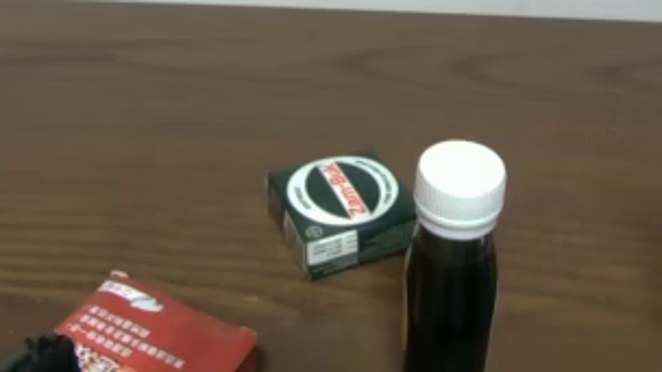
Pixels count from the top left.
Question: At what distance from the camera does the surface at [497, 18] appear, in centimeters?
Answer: About 59.5 cm

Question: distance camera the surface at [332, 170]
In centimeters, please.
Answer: About 37.1 cm

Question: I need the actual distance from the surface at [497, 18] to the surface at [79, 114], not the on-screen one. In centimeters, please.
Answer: About 34.4 cm

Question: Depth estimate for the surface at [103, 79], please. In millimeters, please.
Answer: About 513 mm

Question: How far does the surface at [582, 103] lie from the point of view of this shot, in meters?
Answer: About 0.481 m

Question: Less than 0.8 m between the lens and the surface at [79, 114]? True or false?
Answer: True

